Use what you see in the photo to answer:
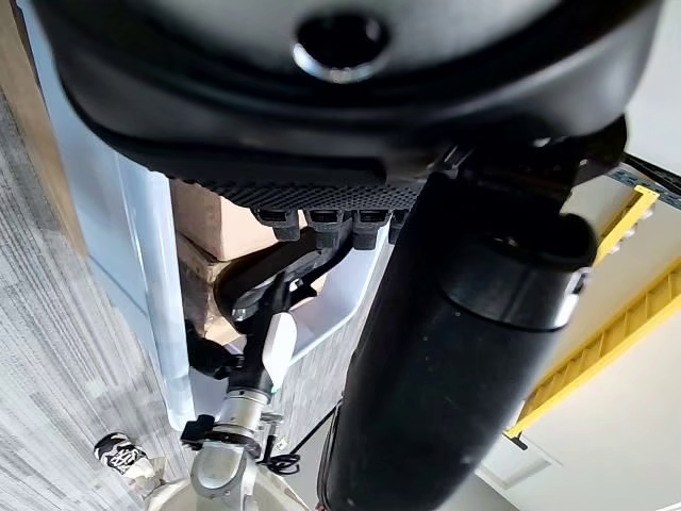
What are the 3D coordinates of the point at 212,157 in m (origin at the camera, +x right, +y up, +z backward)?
(-0.028, 0.022, -0.064)

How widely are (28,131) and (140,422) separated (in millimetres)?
904

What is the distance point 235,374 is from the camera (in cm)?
41.6

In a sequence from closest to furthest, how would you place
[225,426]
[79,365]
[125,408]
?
[225,426] → [79,365] → [125,408]

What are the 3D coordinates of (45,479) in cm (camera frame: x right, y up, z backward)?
(-82.7, -56.6, -84.1)

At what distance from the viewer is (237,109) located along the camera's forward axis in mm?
52

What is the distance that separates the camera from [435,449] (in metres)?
0.075

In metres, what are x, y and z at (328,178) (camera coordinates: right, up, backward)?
(-0.005, 0.019, -0.067)

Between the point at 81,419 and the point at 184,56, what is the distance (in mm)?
1130

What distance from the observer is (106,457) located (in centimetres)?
97.0

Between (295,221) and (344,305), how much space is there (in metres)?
0.564

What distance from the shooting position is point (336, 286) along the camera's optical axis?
68.9 centimetres

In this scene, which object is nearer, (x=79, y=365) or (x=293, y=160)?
(x=293, y=160)

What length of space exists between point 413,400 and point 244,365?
0.399 metres

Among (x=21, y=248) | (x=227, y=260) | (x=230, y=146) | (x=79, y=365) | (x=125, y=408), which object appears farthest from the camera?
(x=125, y=408)

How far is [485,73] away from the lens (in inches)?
1.76

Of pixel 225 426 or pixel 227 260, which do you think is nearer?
pixel 225 426

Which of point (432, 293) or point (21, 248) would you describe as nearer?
point (432, 293)

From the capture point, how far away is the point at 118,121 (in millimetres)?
58

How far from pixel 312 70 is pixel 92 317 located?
885 mm

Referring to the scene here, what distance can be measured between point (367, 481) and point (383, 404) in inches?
1.05

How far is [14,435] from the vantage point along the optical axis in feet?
2.331

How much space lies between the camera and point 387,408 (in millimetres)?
75
